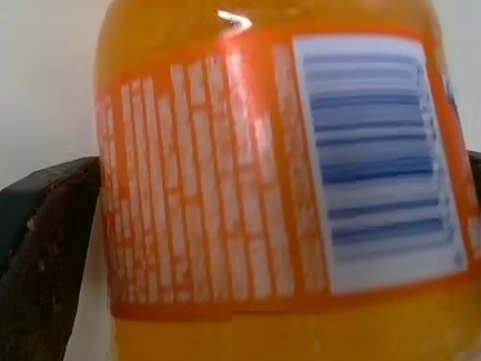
### What size is the label along its longest edge? [inches]
2 inches

### Range to the label? [inches]
3 inches

### Range to the orange bottle? [inches]
3 inches

### Does the label stretch wider than 0.9 inches?
Yes

